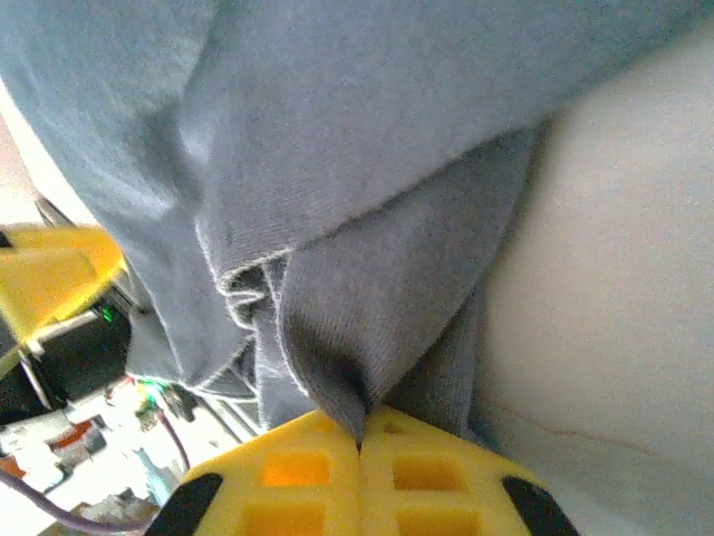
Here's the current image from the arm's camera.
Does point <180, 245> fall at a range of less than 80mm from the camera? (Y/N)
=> N
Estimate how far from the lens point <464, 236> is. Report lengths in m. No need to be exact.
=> 0.07m
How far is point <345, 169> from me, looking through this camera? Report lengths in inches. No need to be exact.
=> 3in
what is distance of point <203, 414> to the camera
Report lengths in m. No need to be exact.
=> 0.31m
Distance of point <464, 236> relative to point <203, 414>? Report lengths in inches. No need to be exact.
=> 12in
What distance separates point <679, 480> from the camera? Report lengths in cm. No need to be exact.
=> 7cm
